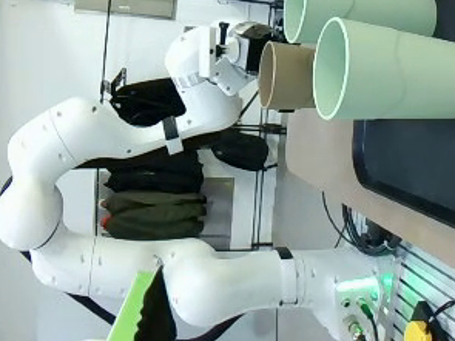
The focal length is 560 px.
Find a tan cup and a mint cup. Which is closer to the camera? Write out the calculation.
Tan cup: at (284, 64), depth: about 65.9 cm
Mint cup: at (374, 71), depth: about 43.9 cm
Comparison: 43.9 < 65.9
Answer: mint cup
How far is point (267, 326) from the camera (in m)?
4.646
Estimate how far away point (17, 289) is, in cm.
388.9
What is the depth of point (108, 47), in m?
4.046
